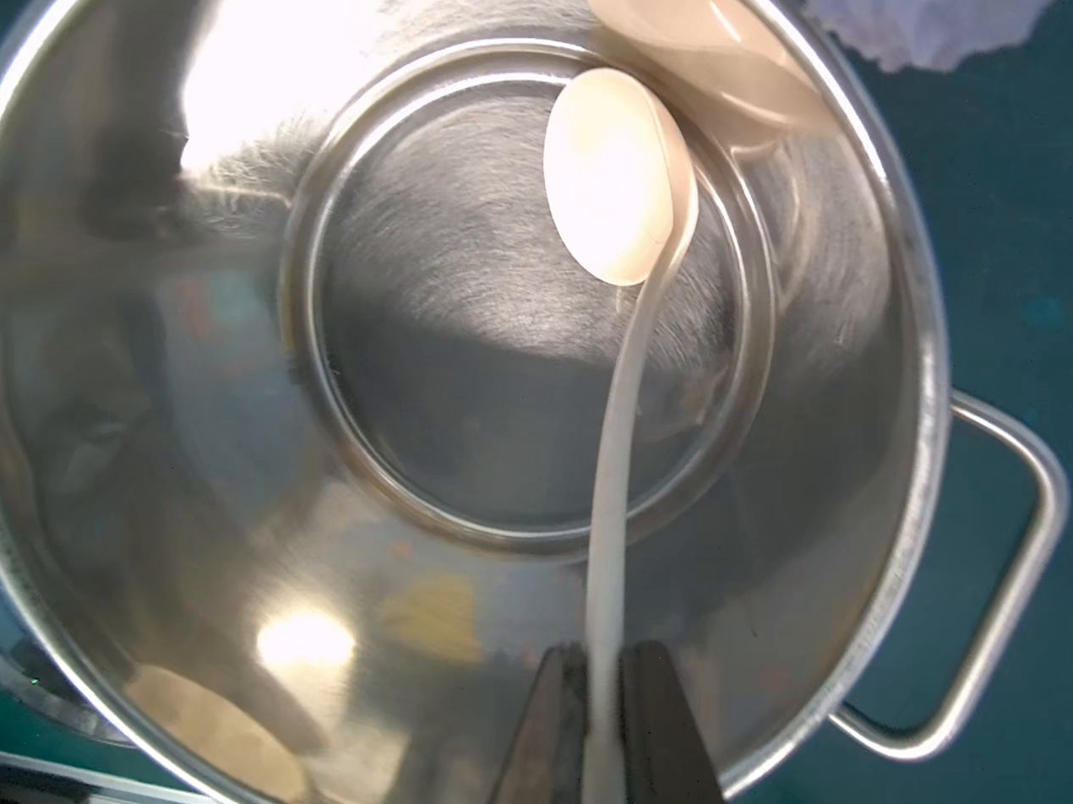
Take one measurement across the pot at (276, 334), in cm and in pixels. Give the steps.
True size ≈ 25.9 cm
Opposite edges: (17, 609), (889, 138)
Size in the image = √((889 - 17)² + (609 - 138)²) = 991 px
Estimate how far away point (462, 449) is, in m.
0.328
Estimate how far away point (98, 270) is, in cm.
18.4
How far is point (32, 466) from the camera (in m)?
0.168
